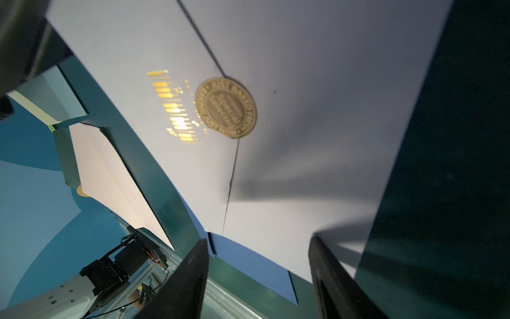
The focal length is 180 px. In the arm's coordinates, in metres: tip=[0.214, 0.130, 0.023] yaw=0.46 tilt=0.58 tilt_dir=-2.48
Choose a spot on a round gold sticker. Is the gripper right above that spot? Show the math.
Round gold sticker: at (226, 107)
Where the gripper would land: (273, 223)
Gap right in the image ≈ -0.026 m
Gap up in the image ≈ 0.065 m
Image right, in the arm's axes = (cos(yaw), sin(yaw)) = (cos(0.46), sin(0.46)) = (0.896, 0.444)
Image up, in the arm's axes = (-sin(yaw), cos(yaw)) = (-0.444, 0.896)
Move = gap right · image right + gap up · image up = -0.026 · (0.896, 0.444) + 0.065 · (-0.444, 0.896) = (-0.052, 0.047) m
Target = tip + move = (0.214, 0.130) + (-0.052, 0.047) = (0.162, 0.177) m
Distance to move = √((-0.052)² + 0.047²) = 0.070 m
Lined up (within 0.02 m)? 0.070 ≥ 0.02, so no
